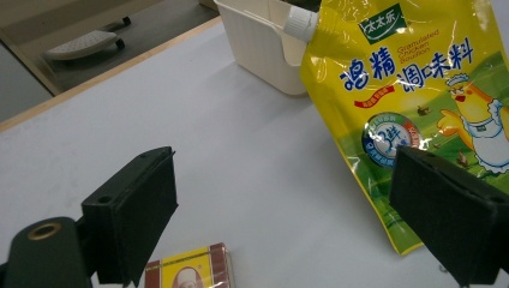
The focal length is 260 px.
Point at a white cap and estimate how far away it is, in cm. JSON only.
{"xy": [303, 18], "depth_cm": 18.3}
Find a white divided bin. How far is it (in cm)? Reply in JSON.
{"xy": [268, 51], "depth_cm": 27.9}
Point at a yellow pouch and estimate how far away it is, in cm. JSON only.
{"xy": [405, 75], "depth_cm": 19.3}
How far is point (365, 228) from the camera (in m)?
0.206
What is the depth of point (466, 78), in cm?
19.1
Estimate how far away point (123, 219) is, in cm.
6.4
